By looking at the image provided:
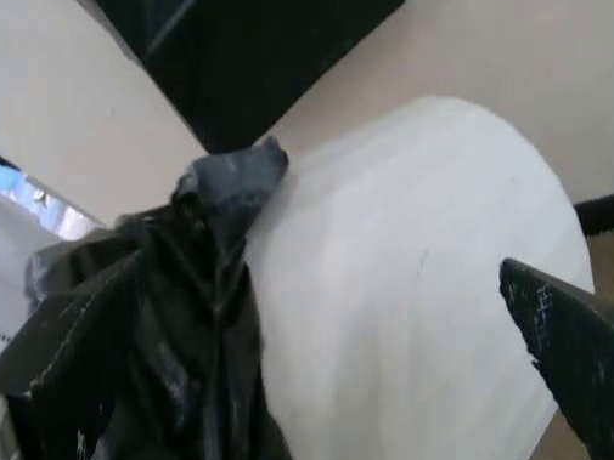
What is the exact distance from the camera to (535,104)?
0.43m

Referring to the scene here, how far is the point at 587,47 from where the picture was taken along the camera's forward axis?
38.0 centimetres

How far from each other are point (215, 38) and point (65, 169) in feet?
1.32

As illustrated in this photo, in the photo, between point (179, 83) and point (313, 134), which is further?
point (313, 134)

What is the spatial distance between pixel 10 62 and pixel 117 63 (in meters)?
0.15

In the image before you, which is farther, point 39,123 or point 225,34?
point 39,123

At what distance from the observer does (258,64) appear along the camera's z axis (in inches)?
13.97

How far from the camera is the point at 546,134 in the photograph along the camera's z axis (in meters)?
0.46

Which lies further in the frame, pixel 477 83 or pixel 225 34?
pixel 477 83

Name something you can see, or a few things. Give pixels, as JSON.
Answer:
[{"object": "white trash bin", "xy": [415, 300]}, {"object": "garbage bag", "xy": [184, 363]}]

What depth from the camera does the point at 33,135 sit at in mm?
544

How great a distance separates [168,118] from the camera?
46.7cm

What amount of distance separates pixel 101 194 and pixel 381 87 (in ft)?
1.52

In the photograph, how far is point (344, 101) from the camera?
467mm

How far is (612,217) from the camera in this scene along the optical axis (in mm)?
533

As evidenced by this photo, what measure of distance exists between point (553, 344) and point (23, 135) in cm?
66.6

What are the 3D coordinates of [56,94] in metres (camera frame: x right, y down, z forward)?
(-0.312, -0.127, 0.469)

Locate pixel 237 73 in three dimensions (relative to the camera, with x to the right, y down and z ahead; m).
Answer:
(-0.064, -0.107, 0.359)
